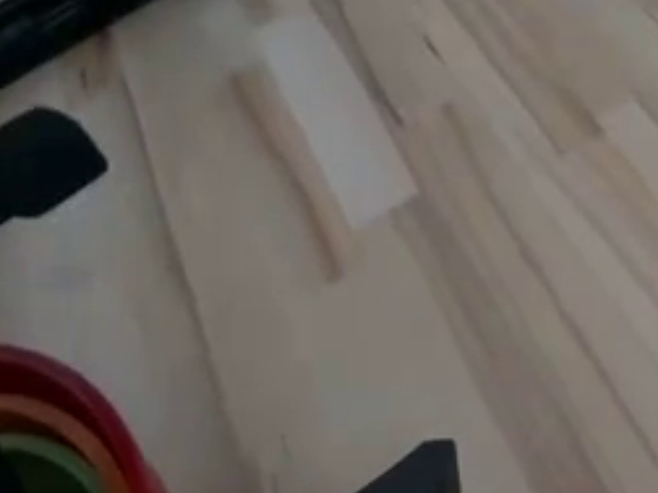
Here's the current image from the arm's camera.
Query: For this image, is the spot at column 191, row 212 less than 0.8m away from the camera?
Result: Yep
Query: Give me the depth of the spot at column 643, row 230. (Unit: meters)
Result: 0.368
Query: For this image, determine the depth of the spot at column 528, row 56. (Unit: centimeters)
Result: 47.2
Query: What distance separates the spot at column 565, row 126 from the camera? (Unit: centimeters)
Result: 42.9
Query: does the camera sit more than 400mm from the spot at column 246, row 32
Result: Yep
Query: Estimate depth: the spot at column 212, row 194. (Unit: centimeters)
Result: 52.2
